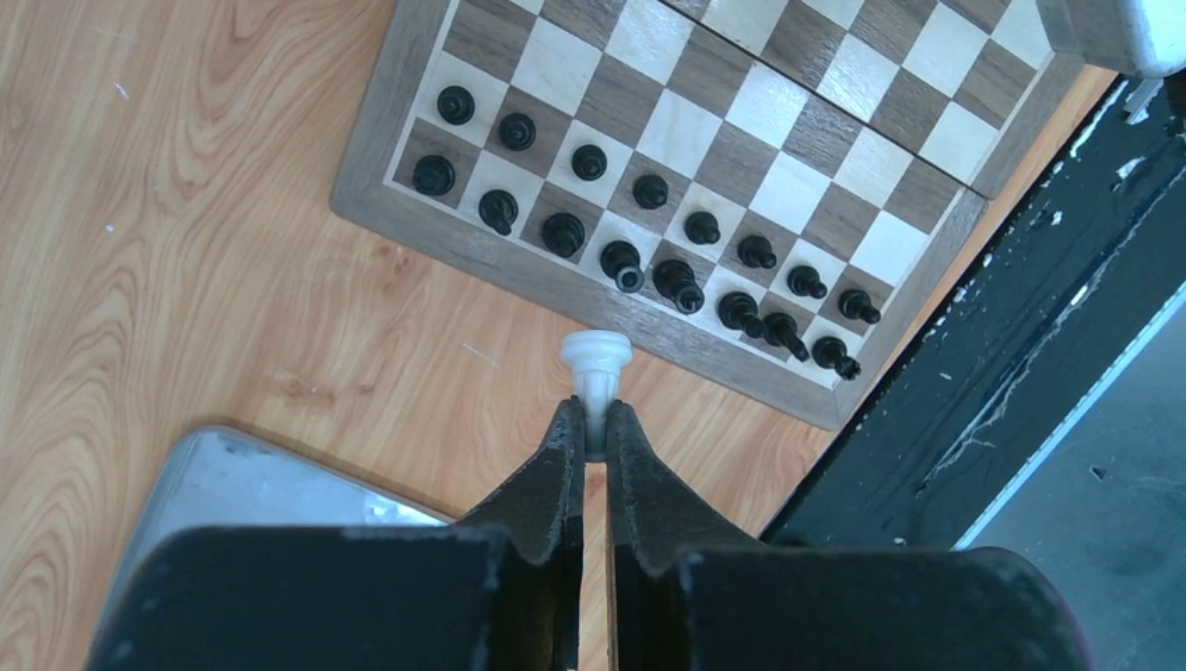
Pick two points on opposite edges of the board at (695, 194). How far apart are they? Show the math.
Actual size ≈ 28.6 cm
Opposite edges: (379, 55), (925, 296)
Size in pixels = √((925 - 379)² + (296 - 55)²) = 597 px
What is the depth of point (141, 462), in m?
0.330
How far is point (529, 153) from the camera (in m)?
0.271
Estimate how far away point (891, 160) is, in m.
0.288
